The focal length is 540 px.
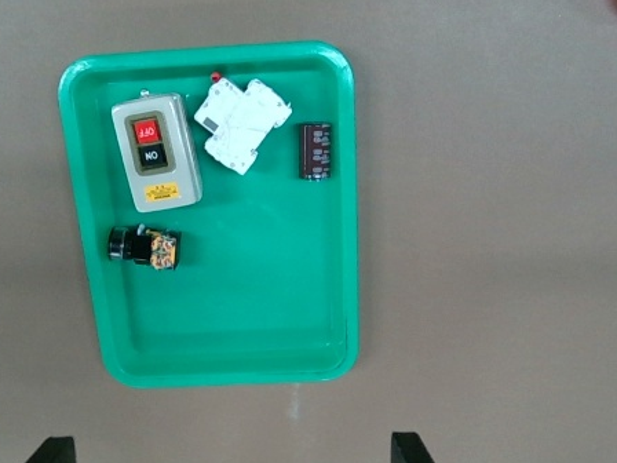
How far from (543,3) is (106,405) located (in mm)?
597

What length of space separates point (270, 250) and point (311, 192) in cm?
7.2

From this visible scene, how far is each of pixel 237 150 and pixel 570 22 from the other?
1.042 feet

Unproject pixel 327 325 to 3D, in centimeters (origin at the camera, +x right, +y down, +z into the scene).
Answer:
(1.9, 10.0, 56.5)

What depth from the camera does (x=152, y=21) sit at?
1.553 ft

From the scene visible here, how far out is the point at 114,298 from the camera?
53.0 cm

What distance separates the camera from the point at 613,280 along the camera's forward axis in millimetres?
566

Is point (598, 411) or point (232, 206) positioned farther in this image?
point (598, 411)

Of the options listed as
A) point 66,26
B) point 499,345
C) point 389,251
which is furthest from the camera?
point 499,345

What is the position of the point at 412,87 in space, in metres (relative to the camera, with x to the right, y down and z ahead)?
(0.095, -0.132, 0.501)

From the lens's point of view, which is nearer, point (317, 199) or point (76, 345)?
point (317, 199)

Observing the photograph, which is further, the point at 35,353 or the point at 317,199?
the point at 35,353

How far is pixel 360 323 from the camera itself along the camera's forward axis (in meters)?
0.567

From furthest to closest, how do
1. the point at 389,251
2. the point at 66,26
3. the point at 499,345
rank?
1. the point at 499,345
2. the point at 389,251
3. the point at 66,26

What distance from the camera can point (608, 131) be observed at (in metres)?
0.522

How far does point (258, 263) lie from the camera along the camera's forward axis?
543mm

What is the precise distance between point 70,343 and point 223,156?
10.86 inches

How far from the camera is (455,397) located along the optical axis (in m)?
0.598

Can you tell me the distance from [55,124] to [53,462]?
43.7 cm

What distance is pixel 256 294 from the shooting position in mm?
552

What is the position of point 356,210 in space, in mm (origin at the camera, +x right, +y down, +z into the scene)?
(43, -20, 504)

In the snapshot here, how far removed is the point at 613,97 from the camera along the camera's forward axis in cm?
51.3

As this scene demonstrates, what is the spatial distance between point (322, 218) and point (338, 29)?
17.5 cm
